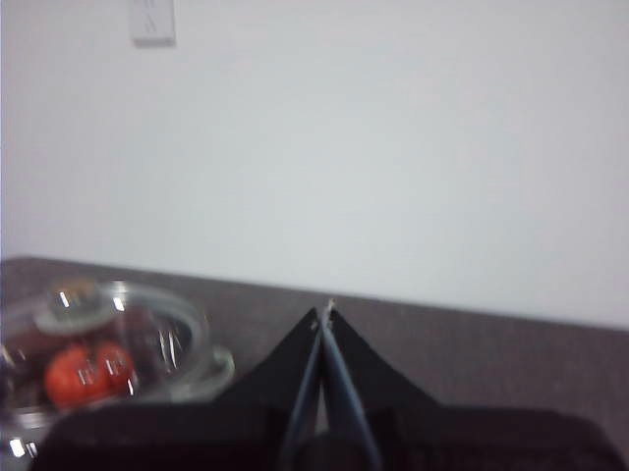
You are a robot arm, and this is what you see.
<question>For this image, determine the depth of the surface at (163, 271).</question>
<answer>Approximately 96.0 centimetres</answer>
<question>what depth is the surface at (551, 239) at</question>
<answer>Approximately 74.9 centimetres</answer>
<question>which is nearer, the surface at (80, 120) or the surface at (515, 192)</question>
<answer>The surface at (515, 192)</answer>
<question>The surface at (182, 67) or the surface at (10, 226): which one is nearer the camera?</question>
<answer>The surface at (182, 67)</answer>
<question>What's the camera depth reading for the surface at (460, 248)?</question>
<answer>Approximately 79.3 centimetres</answer>
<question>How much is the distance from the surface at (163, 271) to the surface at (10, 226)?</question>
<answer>Approximately 37.6 centimetres</answer>
